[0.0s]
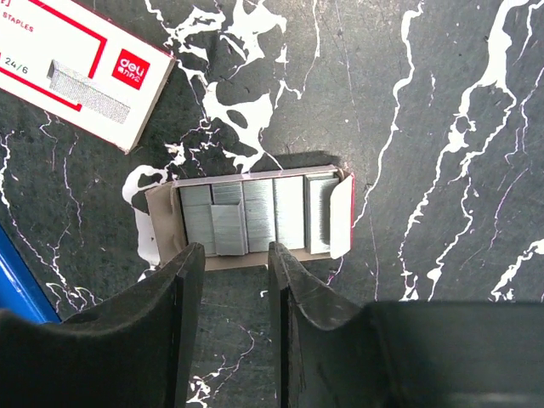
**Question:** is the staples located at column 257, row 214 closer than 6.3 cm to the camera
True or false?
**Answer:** false

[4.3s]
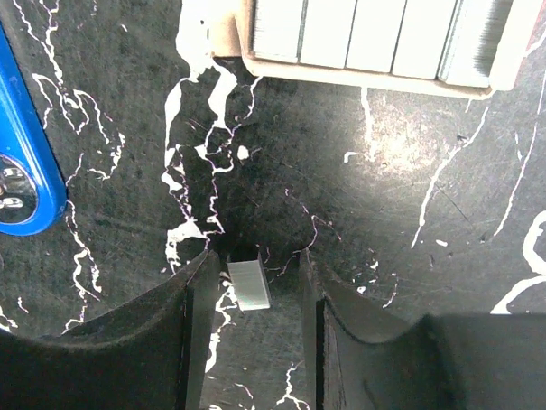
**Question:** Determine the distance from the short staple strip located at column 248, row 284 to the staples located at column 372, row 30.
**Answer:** 9.7 cm

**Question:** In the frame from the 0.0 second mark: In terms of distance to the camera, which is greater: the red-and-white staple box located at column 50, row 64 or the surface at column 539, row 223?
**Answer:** the surface at column 539, row 223

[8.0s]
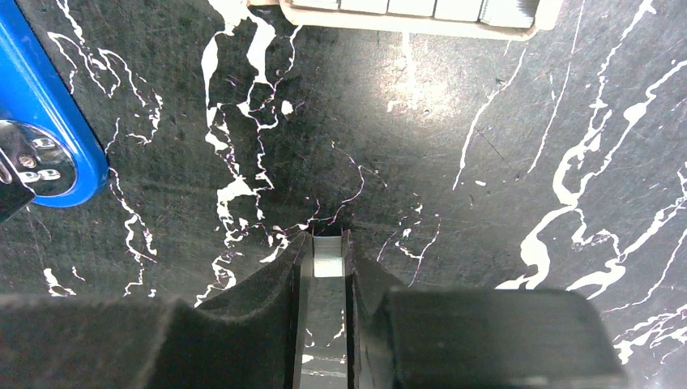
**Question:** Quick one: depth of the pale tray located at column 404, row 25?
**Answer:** 9.5 cm

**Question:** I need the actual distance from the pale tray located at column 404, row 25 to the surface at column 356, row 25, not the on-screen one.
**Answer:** 1.4 cm

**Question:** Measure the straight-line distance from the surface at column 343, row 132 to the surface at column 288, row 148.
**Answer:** 2.1 cm

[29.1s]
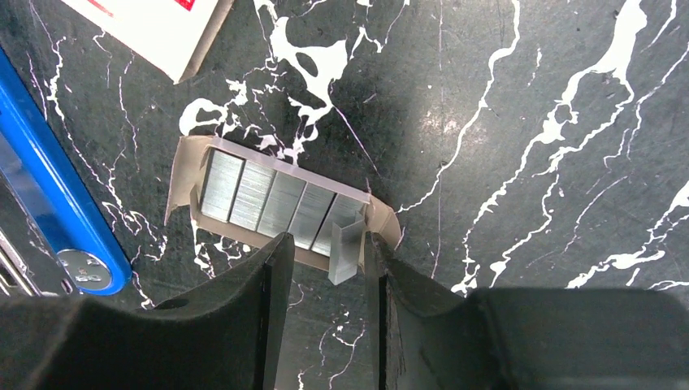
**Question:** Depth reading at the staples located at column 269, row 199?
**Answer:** 14.9 cm

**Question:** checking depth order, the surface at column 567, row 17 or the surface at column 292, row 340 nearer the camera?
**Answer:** the surface at column 567, row 17

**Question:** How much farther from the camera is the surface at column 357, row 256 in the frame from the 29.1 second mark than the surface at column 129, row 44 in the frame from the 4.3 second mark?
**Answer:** 4.2 cm

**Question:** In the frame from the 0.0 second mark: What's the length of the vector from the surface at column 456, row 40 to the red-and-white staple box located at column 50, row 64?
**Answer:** 14.6 cm

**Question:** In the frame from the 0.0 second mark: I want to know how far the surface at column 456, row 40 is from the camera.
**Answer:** 14.4 cm

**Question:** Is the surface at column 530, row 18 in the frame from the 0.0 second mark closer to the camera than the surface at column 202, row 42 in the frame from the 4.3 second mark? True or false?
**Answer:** false

